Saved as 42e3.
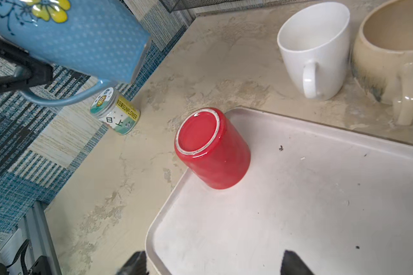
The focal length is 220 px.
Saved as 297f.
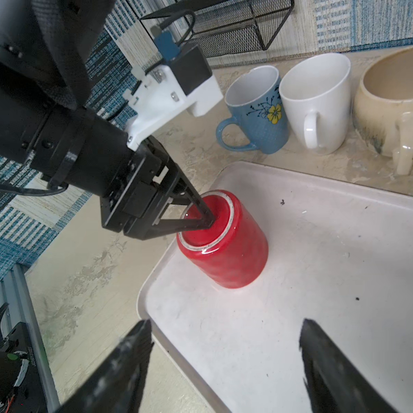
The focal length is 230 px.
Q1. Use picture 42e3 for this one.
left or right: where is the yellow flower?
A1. left

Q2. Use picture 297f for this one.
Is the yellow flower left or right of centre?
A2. right

